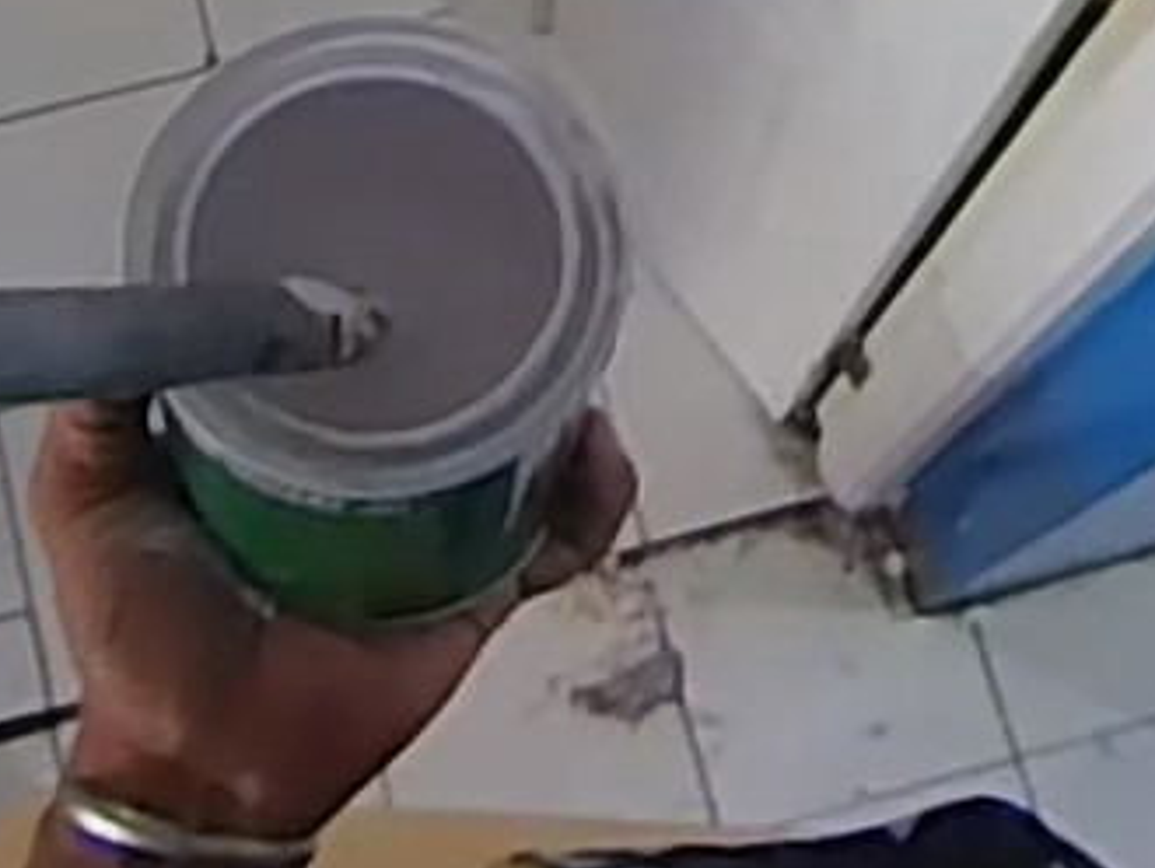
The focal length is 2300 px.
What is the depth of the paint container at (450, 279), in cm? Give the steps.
Edge pixels: (373, 16), (373, 624)
Actual size ≈ 13.5 cm
Apparent size = 624 − 16 = 608 px
Distance = focal length × actual size / apparent size = 2300 × 13.5 / 608 = 51.1 cm
